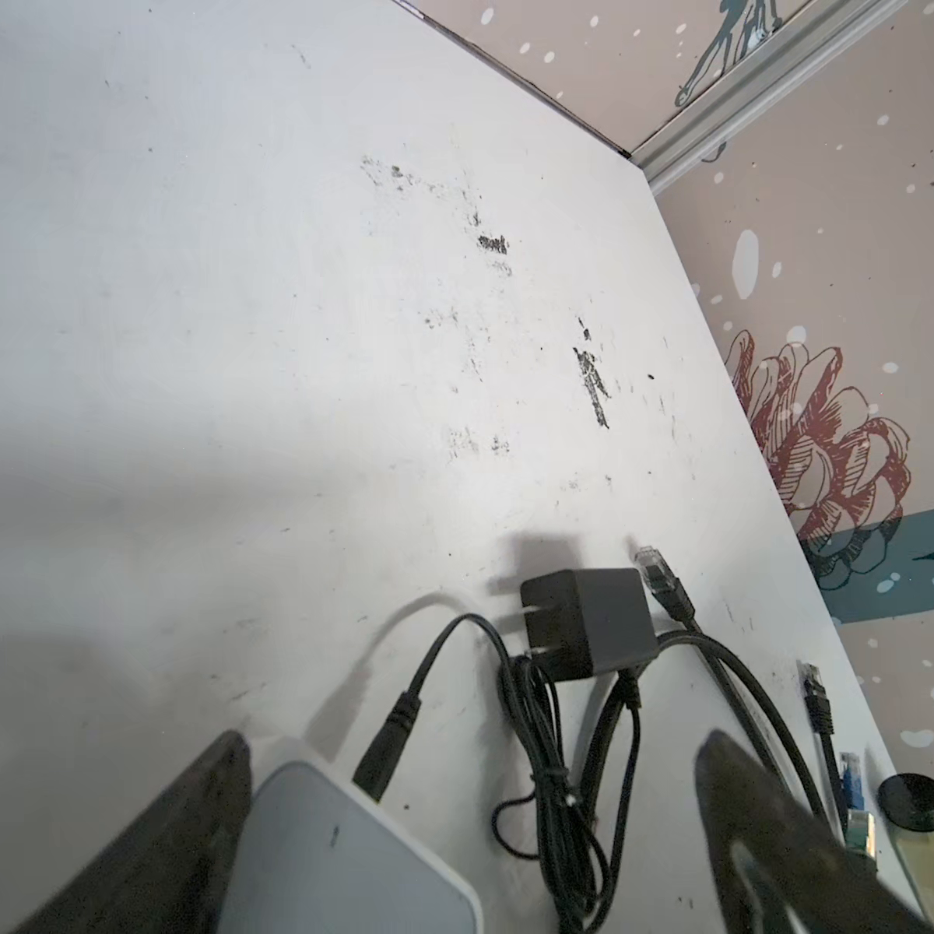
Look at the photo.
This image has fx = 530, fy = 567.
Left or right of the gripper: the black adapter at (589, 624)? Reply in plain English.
Confirmed: right.
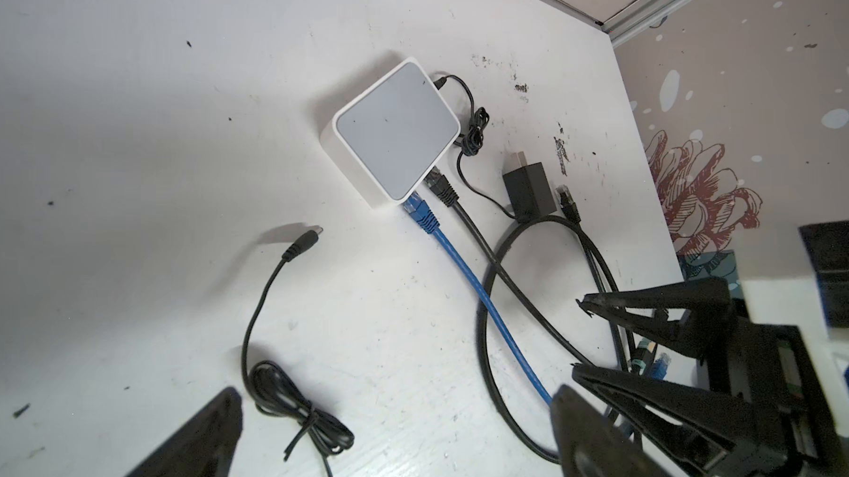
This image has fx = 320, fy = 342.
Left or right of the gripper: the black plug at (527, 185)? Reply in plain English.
Confirmed: right.
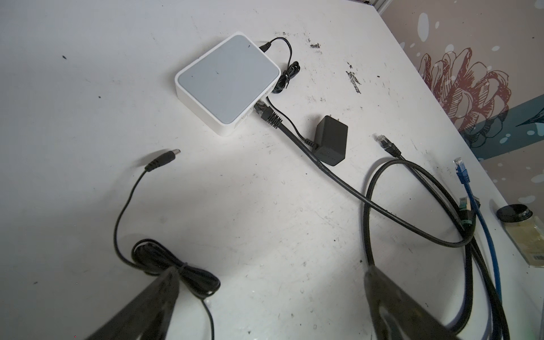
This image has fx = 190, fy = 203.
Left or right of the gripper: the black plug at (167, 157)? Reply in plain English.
Confirmed: left.
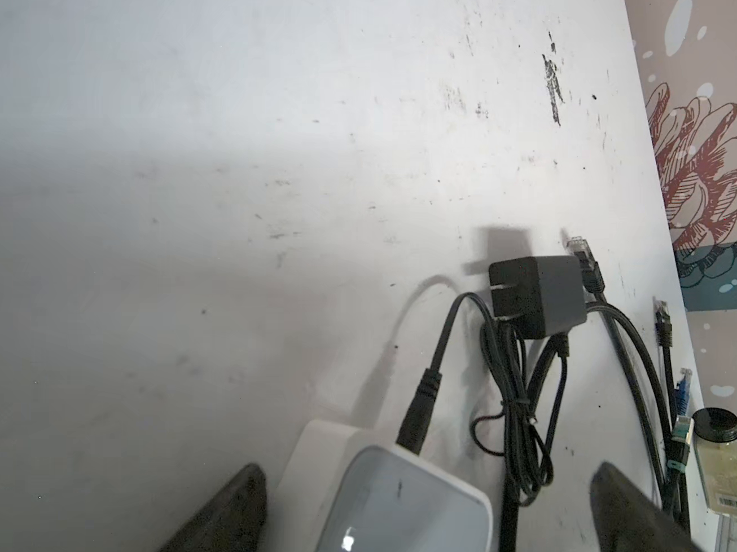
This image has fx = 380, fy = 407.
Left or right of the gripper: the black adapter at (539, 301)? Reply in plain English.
Confirmed: right.
